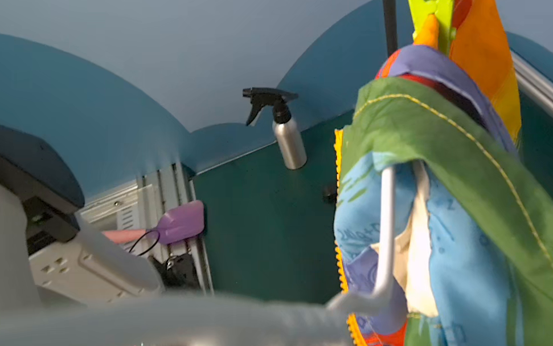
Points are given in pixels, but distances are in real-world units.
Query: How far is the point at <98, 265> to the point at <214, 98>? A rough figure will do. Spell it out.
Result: four hundred seventy-three millimetres
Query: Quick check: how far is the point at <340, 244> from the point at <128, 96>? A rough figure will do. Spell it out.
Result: six hundred ninety-seven millimetres
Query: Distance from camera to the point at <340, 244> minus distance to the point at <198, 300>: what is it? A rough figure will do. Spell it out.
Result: forty-seven millimetres
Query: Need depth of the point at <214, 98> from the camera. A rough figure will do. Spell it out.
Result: seven hundred eighty-eight millimetres
